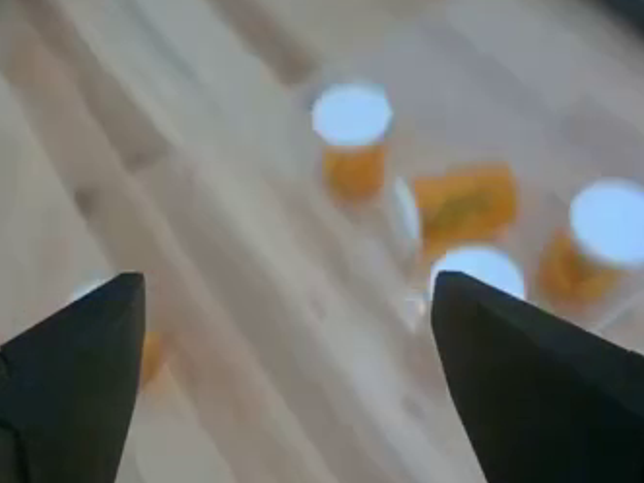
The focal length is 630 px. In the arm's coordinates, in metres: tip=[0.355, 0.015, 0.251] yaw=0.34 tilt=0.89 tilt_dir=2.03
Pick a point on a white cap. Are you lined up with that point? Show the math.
White cap: at (619, 216)
Going straight down, the gripper lands at: (326, 466)
Offset right in the image ≈ 0.155 m
Offset up in the image ≈ 0.104 m
Image right, in the arm's axes = (cos(yaw), sin(yaw)) = (cos(0.34), sin(0.34)) = (0.943, 0.333)
Image up, in the arm's axes = (-sin(yaw), cos(yaw)) = (-0.333, 0.943)
Move = offset right * image right + offset up * image up = 0.155 * (0.943, 0.333) + 0.104 * (-0.333, 0.943) = (0.112, 0.150) m
Goal = tip + move = (0.355, 0.015) + (0.112, 0.150) = (0.467, 0.165) m
Length of the move = sqrt(0.112^2 + 0.150^2) = 0.187 m
Lined up (within 0.02 m)? 0.187 >= 0.02, so no
